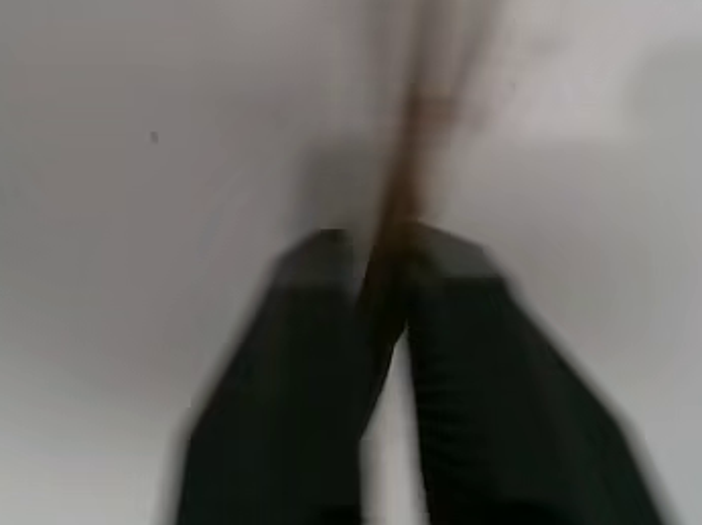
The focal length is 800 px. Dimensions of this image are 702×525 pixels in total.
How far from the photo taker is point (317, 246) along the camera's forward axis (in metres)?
0.09

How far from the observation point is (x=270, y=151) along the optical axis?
0.337 ft

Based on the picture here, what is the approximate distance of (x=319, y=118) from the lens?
102 mm

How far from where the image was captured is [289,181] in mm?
103

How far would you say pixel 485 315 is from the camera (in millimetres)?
79

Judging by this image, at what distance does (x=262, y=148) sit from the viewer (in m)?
0.10

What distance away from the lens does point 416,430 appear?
0.08 metres

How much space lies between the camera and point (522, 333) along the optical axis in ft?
0.26
